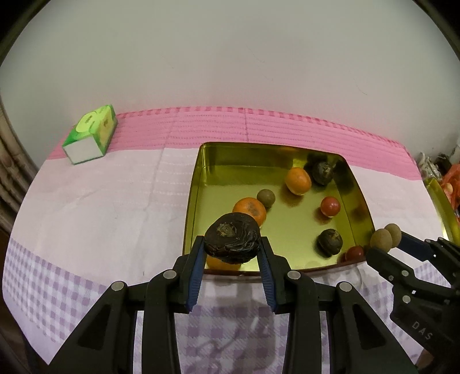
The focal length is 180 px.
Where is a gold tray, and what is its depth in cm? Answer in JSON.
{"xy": [198, 161], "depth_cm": 23.1}
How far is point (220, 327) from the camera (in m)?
0.153
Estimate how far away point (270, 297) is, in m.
0.073
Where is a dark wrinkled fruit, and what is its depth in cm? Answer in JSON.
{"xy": [233, 242], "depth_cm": 10.5}
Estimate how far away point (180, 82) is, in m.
0.341
